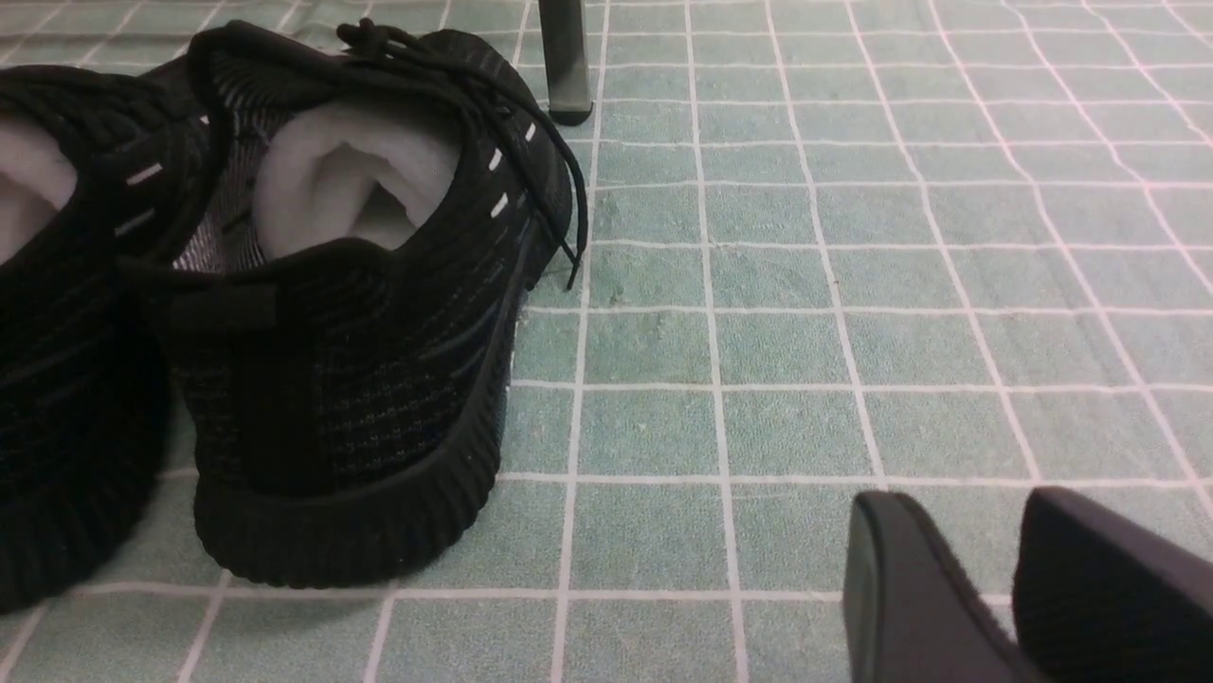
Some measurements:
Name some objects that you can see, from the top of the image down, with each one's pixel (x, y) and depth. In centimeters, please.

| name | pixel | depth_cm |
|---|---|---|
| black shoe | [95, 167] | 25.2 |
| white sock | [376, 171] | 27.7 |
| white sock | [37, 181] | 25.1 |
| black shoe | [334, 315] | 19.8 |

